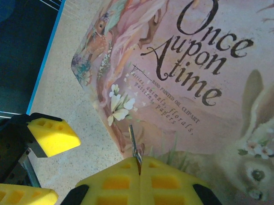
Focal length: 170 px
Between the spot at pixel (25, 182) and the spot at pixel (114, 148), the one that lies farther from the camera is the spot at pixel (25, 182).
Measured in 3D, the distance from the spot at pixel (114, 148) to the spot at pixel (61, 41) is 42.6 centimeters.
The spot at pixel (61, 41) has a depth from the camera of 52.3 centimeters.
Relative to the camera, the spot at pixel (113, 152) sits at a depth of 25.8 centimeters.
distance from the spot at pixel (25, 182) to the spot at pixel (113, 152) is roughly 37.1 centimeters
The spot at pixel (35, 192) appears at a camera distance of 14.3 centimeters.
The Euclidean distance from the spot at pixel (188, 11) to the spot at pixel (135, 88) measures 6.5 centimeters.
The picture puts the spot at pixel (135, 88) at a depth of 13.1 centimeters.
